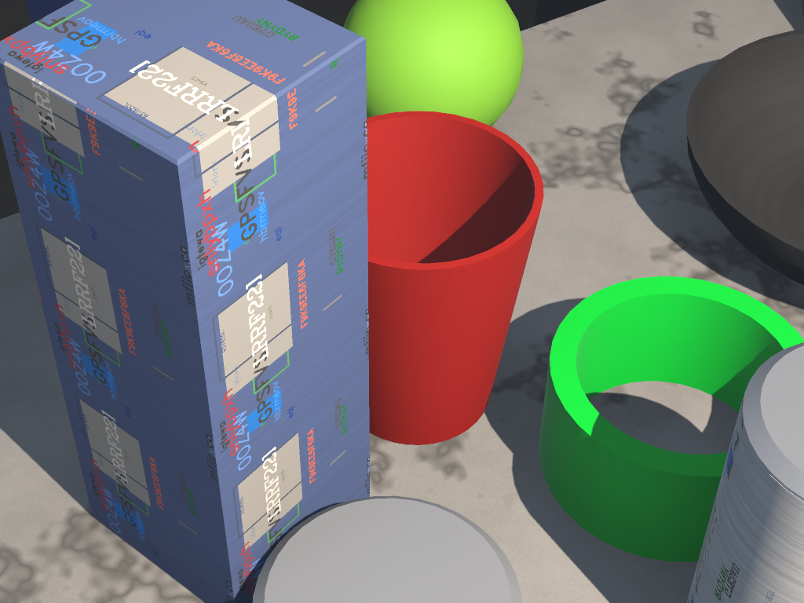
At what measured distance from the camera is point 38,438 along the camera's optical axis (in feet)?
1.724

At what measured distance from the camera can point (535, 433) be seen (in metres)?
0.530

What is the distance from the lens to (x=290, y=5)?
37.6 cm

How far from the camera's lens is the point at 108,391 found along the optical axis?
428 millimetres

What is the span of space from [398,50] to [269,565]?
0.814 feet

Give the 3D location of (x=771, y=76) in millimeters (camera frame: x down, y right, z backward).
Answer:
(-103, 169, -641)

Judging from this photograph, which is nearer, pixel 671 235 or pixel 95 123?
pixel 95 123

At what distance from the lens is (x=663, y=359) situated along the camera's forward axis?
54.1 centimetres

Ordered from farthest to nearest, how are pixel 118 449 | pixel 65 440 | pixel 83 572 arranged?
1. pixel 65 440
2. pixel 83 572
3. pixel 118 449

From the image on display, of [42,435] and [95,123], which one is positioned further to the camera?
[42,435]

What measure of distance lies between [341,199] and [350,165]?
0.010m

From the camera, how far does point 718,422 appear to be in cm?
53.5

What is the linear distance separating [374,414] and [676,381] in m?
0.122

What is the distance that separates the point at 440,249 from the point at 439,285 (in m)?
0.085

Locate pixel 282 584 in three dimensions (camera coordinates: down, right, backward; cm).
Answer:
(8.9, -3.8, -43.9)

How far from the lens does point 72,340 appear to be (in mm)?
424

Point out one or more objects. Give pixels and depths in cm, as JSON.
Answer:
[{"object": "cup", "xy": [447, 306], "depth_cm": 46.1}]

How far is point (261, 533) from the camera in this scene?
45.0 cm
